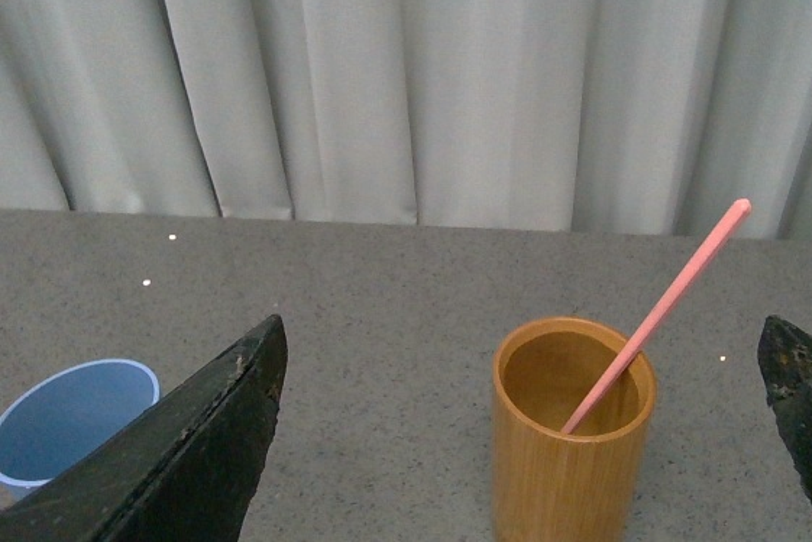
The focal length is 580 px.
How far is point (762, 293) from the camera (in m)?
0.54
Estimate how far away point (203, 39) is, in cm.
52.5
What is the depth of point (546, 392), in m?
0.35
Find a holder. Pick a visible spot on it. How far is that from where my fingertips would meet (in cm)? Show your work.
Where the fingertips would meet: pixel (509, 330), depth ≈ 10.0 cm
Holder: pixel (573, 484), depth ≈ 27.2 cm
Ahead = object depth - fingertip depth = 27.2 - 10.0 = 17.2 cm
Right of the fingertips ≈ 4.4 cm
Down from the fingertips ≈ 11.2 cm
Distance = √(ahead² + right² + down²) = √(17.2² + 4.4² + 11.2²) = 21.0 cm
